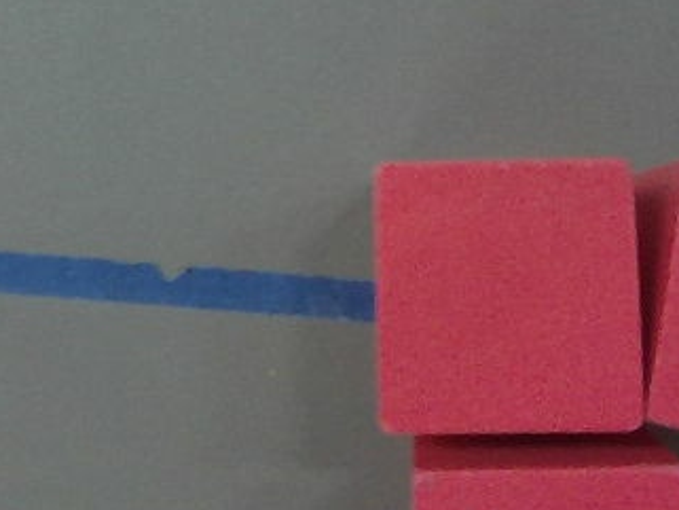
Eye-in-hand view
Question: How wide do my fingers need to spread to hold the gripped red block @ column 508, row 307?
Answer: Roughly 4.8 cm

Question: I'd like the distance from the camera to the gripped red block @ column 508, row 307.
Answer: Roughly 18.3 cm

